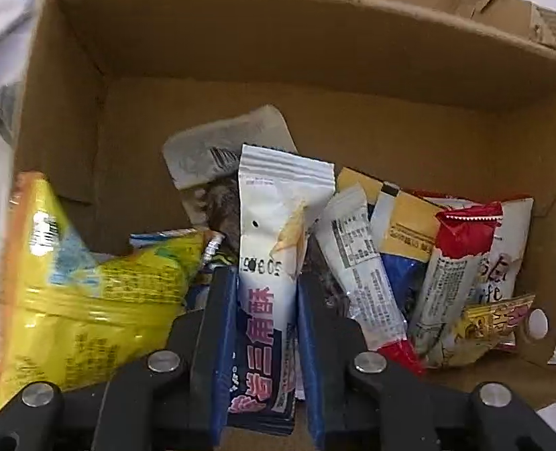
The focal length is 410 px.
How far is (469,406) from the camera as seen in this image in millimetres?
72

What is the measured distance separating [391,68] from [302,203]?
4.87 inches

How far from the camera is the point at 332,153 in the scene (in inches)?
9.70

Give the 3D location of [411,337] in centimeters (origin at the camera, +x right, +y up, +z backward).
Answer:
(7.2, -6.2, -21.1)

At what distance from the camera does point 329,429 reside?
0.071 meters

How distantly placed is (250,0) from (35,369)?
154mm

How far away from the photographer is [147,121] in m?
0.228

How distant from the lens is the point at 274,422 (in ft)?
0.434

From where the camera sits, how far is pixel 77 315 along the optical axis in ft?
0.363

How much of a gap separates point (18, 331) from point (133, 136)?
148mm

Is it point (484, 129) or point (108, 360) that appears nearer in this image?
point (108, 360)

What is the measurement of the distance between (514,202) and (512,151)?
48 millimetres

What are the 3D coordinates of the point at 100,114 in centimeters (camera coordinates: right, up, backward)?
(-10.5, 6.4, -22.1)

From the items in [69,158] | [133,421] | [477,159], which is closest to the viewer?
[133,421]

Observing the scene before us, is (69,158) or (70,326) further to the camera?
(69,158)

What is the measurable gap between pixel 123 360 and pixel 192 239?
2.63 inches

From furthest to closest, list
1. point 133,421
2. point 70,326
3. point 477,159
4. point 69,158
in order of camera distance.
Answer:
point 477,159, point 69,158, point 70,326, point 133,421

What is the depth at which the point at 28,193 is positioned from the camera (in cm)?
12.3

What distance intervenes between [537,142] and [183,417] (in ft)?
0.845

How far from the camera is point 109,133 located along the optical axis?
0.224 meters

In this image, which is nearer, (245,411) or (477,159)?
(245,411)

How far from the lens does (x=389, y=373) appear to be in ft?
0.260

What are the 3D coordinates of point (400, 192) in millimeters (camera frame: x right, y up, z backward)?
(66, 17, -215)
